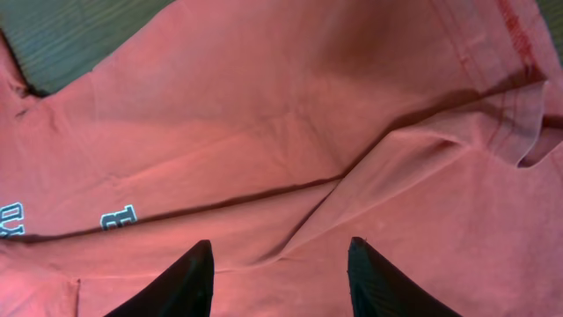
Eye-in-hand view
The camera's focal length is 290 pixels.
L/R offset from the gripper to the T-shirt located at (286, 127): 0.2 inches right
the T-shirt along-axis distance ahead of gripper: 5.6 inches
